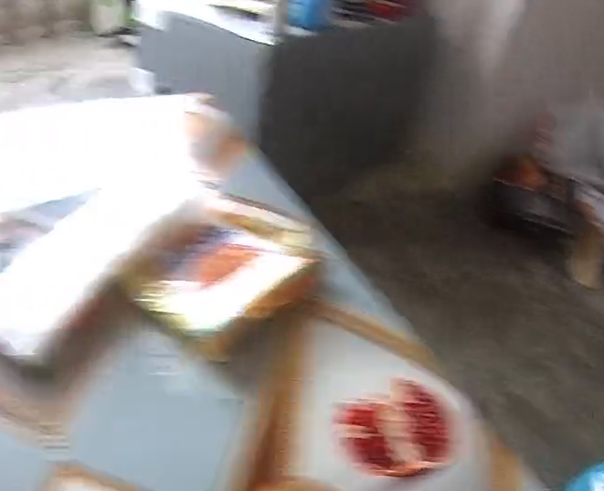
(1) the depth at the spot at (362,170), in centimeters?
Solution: 139.1 cm
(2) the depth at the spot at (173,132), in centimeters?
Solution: 43.0 cm
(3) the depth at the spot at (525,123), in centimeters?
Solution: 141.2 cm
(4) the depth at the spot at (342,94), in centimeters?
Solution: 113.7 cm
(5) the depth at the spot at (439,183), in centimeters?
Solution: 144.7 cm
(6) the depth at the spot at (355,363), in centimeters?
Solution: 28.0 cm
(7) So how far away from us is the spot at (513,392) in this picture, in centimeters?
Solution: 94.4 cm
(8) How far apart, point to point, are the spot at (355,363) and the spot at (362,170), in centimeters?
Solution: 114.4 cm
